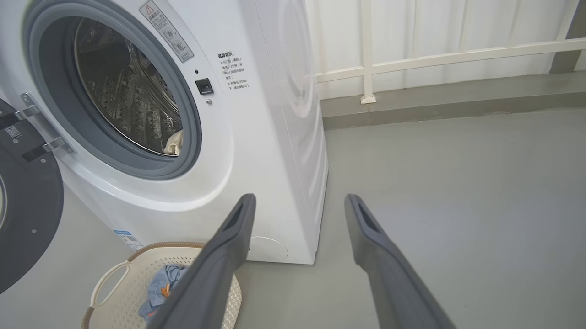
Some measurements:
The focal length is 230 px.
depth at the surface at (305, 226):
0.440 metres
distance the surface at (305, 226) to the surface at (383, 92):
0.879 metres
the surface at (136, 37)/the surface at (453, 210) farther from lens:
the surface at (453, 210)
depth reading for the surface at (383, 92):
1.064 metres
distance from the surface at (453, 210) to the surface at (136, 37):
0.725 metres
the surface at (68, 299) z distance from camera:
0.576 metres
